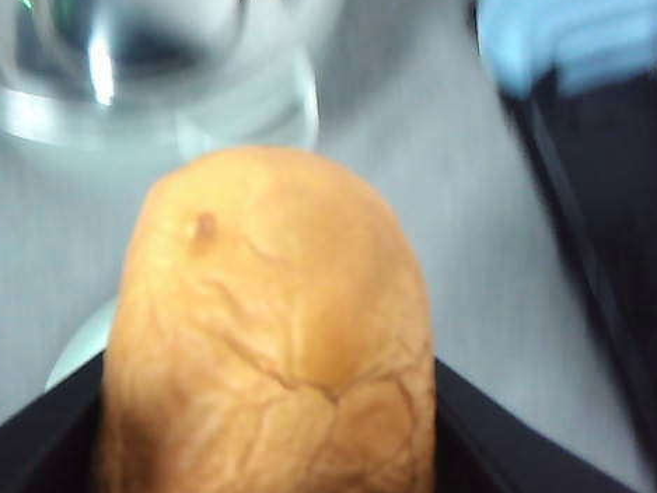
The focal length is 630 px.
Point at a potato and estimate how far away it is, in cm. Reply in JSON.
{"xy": [268, 359], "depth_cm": 7.8}
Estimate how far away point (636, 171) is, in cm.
41.5
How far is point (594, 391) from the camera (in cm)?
40.1
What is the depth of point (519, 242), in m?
0.42
